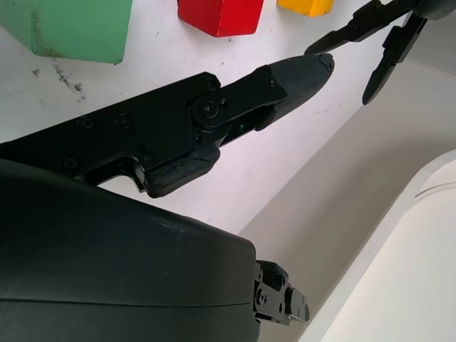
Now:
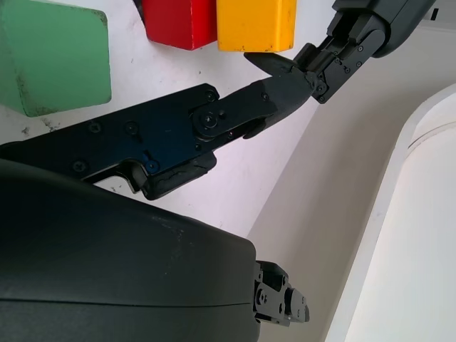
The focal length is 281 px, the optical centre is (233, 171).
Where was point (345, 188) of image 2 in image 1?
[343, 218]
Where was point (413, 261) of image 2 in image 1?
[392, 308]
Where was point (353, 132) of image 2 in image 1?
[365, 165]
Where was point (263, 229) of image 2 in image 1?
[251, 236]
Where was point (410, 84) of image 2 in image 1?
[435, 133]
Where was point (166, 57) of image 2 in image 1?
[192, 39]
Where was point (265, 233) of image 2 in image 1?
[253, 240]
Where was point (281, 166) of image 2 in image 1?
[285, 179]
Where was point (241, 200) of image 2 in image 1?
[236, 201]
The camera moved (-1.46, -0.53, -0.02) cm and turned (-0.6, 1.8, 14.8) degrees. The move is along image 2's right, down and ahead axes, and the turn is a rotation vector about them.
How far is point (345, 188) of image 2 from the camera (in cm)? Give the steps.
Same point in image 1: (343, 218)
Lens distortion: small
Corrected for the turn = (343, 218) rotated by (0.6, -1.8, -14.8) degrees = (341, 186)
Shift in x = 341 - 345 = -4 px, too small to triangulate
Depth ≈ 96.2 cm
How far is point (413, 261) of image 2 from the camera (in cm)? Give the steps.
Same point in image 1: (392, 308)
Lens distortion: small
Corrected for the turn = (392, 308) rotated by (0.6, -1.8, -14.8) degrees = (408, 259)
Shift in x = 408 - 413 = -5 px, too small to triangulate
Depth ≈ 78.2 cm
